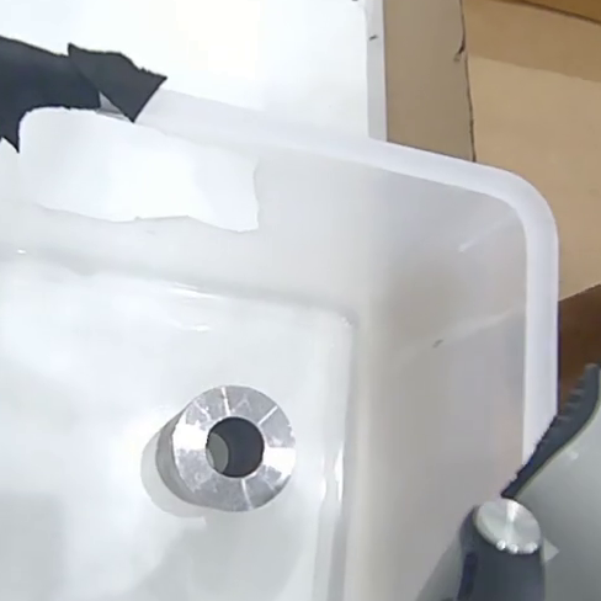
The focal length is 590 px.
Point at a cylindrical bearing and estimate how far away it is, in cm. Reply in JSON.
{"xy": [224, 455], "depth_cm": 18.3}
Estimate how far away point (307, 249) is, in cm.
20.7
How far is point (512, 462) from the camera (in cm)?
14.9
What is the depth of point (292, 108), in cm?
27.0
